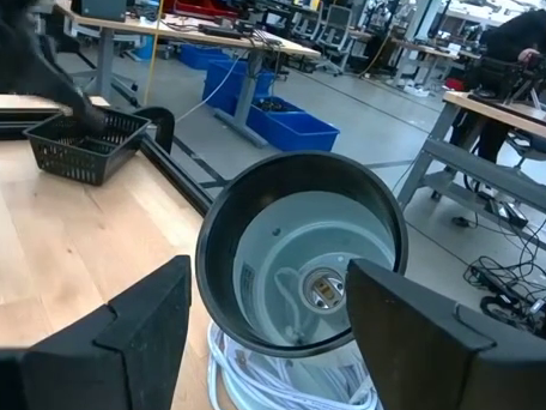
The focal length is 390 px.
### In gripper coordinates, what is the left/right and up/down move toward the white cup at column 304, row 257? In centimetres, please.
4.8cm right, 8.5cm down.

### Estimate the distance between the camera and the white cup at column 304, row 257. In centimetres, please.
29.6cm.

